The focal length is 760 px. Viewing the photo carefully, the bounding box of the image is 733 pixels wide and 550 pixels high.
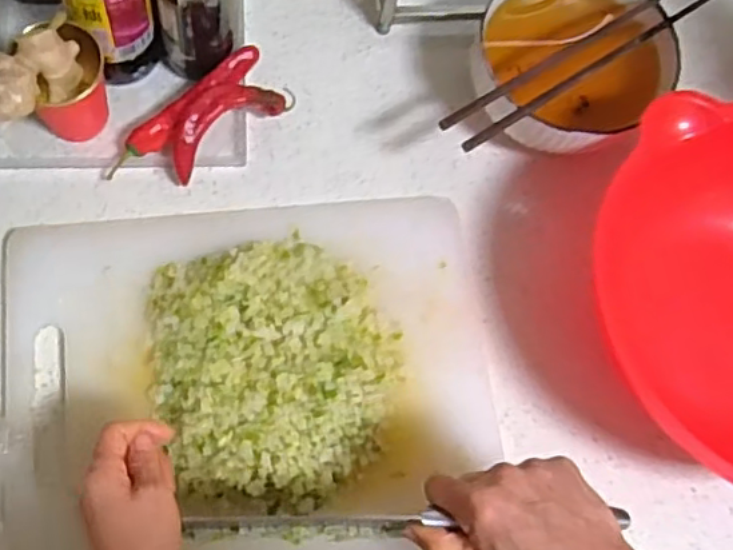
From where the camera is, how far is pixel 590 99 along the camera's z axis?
2.209 ft

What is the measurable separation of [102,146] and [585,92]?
41.1 cm

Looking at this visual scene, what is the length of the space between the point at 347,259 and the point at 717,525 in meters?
0.344

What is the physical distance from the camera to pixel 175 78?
2.149 ft

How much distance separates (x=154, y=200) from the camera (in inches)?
24.32

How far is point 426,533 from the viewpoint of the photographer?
0.469 metres

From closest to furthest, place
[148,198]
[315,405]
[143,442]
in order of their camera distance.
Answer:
1. [143,442]
2. [315,405]
3. [148,198]

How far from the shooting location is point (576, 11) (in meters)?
0.697

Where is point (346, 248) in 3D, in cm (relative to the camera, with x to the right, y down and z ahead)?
(-2.0, -2.2, 62.2)

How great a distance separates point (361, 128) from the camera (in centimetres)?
67.0

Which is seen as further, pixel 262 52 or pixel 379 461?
pixel 262 52

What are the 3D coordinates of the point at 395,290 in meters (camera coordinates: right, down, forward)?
(0.019, 0.012, 0.621)

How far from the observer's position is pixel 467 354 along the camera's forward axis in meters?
0.617

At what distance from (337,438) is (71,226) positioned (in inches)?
10.62

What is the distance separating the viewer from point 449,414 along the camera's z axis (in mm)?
600

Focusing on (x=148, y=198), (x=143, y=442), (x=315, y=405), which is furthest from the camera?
(x=148, y=198)

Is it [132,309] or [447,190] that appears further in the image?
[447,190]

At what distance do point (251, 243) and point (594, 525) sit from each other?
1.010ft

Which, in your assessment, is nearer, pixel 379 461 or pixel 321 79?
pixel 379 461

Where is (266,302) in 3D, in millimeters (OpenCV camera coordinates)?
(-79, 20, 573)

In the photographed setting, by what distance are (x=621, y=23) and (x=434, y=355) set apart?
316 millimetres

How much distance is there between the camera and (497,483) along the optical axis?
45.7 centimetres

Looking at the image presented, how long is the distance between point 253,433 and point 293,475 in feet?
0.135
